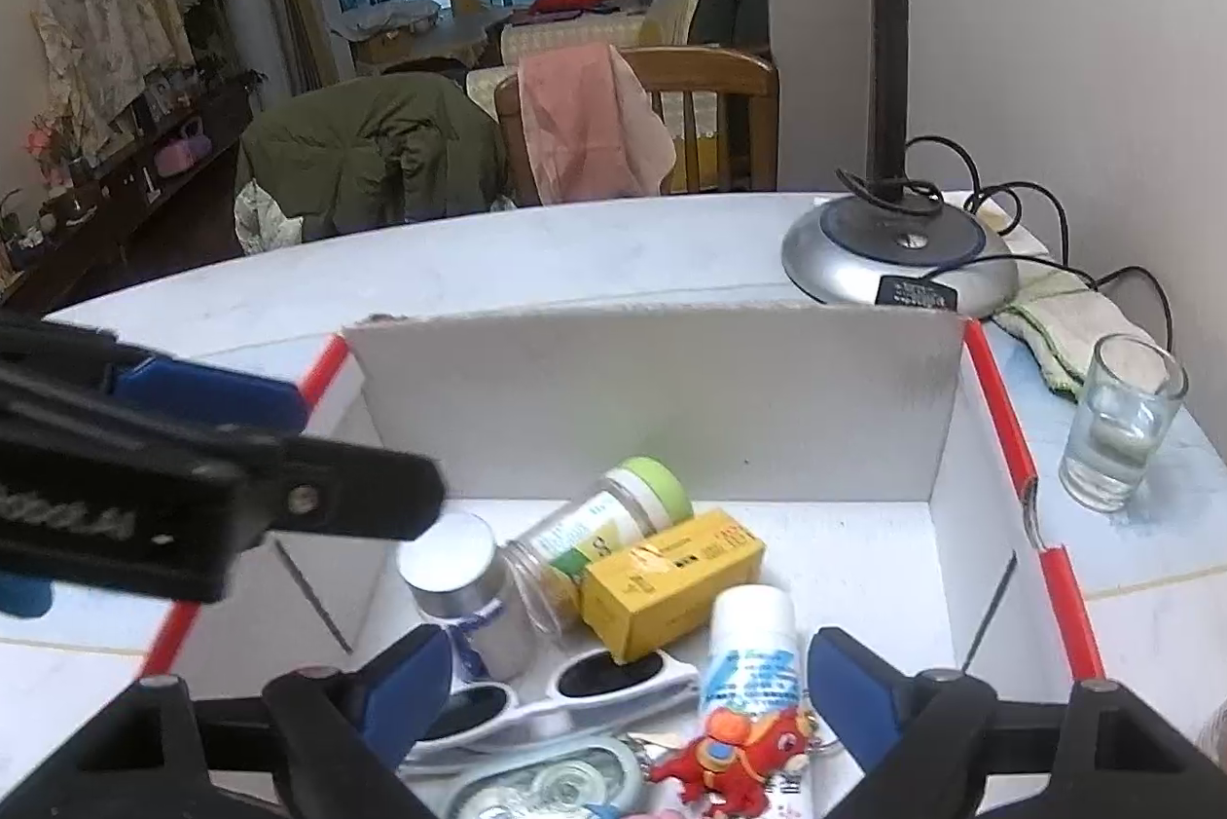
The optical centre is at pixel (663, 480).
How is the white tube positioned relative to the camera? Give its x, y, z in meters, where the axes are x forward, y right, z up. (0.260, 0.044, -0.067)
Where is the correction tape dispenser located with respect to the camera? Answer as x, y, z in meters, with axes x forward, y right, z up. (0.245, -0.030, -0.116)
